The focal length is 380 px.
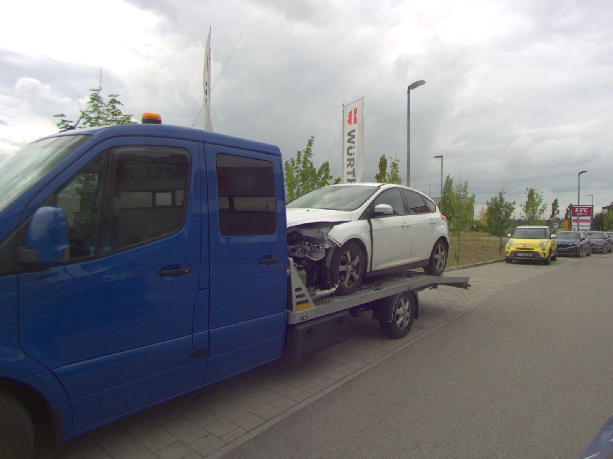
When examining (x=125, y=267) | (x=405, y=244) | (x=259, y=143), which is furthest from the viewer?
(x=405, y=244)

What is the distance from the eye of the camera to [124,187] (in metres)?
2.51

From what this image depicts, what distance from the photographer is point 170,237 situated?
271 centimetres

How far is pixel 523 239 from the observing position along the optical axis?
1630 centimetres

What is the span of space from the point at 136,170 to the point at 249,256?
3.62 ft

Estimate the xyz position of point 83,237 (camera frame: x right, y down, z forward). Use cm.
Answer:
(-130, 4, 226)

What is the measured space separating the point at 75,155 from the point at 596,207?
55.1 meters

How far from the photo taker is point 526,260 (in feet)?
56.7

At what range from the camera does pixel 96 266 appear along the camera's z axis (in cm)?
236

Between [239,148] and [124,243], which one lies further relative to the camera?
[239,148]

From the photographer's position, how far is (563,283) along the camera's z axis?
9970 millimetres

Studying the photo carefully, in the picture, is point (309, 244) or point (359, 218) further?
point (359, 218)

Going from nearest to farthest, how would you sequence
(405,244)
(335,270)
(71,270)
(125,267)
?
(71,270), (125,267), (335,270), (405,244)

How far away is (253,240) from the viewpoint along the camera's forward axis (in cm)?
325

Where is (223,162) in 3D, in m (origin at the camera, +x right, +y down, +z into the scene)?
(-0.64, -0.51, 2.99)

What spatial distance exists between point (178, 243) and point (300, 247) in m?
1.79

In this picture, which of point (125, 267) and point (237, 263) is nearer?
point (125, 267)

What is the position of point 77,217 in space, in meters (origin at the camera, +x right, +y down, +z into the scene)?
(-1.37, -0.07, 2.33)

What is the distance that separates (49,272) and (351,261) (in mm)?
3002

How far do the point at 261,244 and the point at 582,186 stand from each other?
33732 mm

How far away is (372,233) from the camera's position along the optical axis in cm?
479

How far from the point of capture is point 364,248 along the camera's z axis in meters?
4.74

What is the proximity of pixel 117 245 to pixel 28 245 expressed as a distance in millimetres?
451
